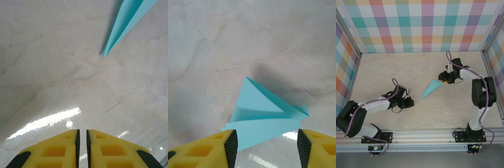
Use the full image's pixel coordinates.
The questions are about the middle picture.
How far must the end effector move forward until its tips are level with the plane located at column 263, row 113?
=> 2.1 in
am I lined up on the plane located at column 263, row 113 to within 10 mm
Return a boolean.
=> false
